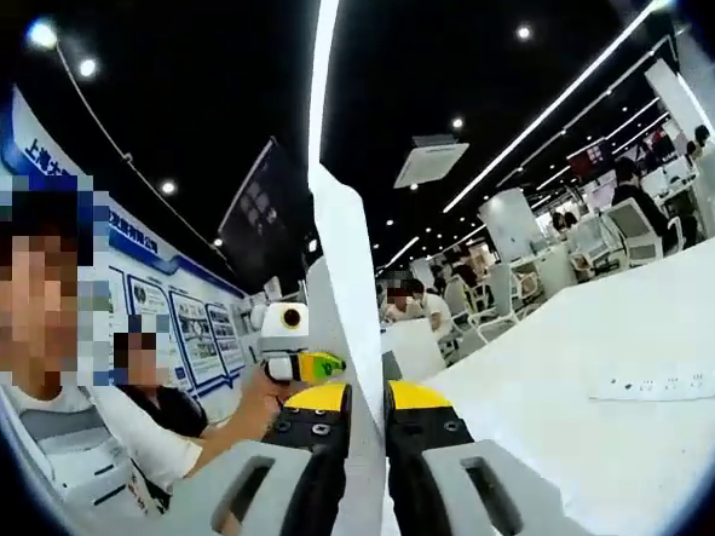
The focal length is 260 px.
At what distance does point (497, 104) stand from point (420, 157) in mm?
1537

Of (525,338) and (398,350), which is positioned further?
(398,350)

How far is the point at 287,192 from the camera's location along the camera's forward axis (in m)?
0.780

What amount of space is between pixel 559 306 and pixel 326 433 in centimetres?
83.8

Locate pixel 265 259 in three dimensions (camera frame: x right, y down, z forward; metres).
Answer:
(-0.365, -0.034, 0.964)

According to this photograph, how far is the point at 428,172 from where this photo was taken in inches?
134.26

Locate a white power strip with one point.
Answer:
[669, 380]

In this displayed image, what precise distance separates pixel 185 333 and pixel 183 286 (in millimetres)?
671

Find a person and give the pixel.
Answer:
(76,434)

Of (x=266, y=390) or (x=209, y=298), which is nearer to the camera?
(x=266, y=390)

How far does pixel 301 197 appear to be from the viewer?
29.87 inches

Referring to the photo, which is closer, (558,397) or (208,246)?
(558,397)

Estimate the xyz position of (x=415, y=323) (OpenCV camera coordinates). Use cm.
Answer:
(50.8, 49.0, 216.1)

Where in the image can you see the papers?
(349, 277)

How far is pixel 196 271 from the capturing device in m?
3.303

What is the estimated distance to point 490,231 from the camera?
5040mm

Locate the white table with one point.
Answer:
(584, 447)

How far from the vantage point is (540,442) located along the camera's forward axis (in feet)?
0.611

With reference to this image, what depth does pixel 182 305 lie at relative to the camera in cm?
251.2

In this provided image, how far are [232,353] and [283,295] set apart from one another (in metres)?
1.794

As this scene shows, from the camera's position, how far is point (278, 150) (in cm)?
72.8
